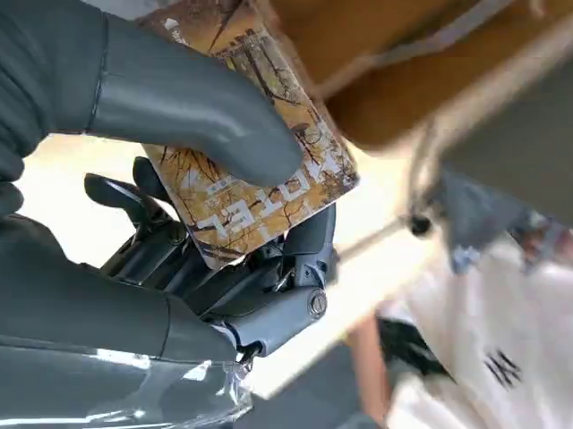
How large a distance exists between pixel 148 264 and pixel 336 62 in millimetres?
104

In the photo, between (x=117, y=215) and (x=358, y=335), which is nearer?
(x=117, y=215)

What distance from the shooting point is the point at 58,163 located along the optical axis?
205mm

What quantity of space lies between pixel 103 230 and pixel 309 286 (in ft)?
0.55

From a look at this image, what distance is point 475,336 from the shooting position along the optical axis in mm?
771

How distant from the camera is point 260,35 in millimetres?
119

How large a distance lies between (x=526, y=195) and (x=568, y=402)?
53.9cm

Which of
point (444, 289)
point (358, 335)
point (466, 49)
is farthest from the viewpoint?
point (444, 289)

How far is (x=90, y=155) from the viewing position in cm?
21.2

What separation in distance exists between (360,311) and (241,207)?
1.459 ft

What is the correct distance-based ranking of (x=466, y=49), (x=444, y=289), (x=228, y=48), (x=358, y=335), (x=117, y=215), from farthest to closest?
(x=444, y=289), (x=358, y=335), (x=117, y=215), (x=466, y=49), (x=228, y=48)

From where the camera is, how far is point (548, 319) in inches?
28.52

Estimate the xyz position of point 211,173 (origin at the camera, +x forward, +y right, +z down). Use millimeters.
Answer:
(120, -23, -13)

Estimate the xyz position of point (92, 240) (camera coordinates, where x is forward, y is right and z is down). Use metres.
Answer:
(0.243, -0.122, 0.017)

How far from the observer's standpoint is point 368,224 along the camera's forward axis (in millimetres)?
416

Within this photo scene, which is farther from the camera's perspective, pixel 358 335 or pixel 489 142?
pixel 358 335

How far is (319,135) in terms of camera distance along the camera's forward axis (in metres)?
0.12

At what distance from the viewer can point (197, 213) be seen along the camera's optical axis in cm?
12.0

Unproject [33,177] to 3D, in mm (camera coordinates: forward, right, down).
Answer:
(203, -133, -20)

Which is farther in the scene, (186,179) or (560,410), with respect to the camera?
(560,410)

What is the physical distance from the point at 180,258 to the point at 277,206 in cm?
4.4

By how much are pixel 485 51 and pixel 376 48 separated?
0.06 metres

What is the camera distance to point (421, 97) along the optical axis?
16.4cm
